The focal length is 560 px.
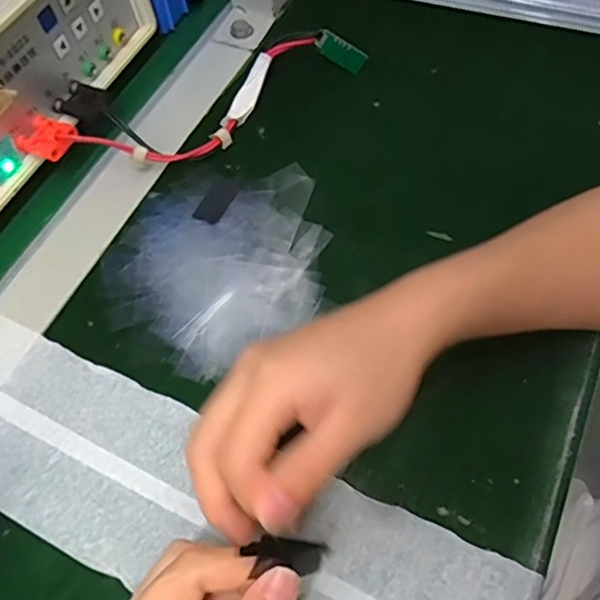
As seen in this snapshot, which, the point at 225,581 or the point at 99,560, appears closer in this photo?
the point at 225,581

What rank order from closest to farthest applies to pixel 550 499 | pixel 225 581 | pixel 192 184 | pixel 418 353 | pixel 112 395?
1. pixel 225 581
2. pixel 418 353
3. pixel 550 499
4. pixel 112 395
5. pixel 192 184

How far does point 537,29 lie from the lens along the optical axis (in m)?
0.424

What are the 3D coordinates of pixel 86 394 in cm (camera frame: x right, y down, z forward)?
(-12.0, 5.3, 31.5)

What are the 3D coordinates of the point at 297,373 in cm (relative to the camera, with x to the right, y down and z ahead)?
(-0.1, 2.9, 22.1)

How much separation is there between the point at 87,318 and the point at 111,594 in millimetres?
152

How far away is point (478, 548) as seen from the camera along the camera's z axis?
0.868ft

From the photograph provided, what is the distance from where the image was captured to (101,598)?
10.46 inches

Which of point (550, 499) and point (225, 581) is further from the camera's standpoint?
point (550, 499)

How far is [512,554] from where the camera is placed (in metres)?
0.263

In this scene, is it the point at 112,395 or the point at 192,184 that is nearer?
the point at 112,395

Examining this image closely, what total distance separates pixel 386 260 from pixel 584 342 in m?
0.118

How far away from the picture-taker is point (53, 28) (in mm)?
360

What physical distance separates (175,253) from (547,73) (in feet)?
1.002

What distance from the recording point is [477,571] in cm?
26.0

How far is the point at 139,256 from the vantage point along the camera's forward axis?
1.165 ft

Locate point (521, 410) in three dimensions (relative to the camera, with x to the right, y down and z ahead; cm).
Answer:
(11.6, 5.8, 29.4)

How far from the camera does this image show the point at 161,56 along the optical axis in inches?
18.00

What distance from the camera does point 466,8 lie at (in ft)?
1.423

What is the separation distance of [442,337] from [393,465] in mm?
82

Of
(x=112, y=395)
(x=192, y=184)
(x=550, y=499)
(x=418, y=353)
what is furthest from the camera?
(x=192, y=184)

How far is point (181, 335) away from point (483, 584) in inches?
7.92

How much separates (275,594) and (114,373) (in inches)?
6.45
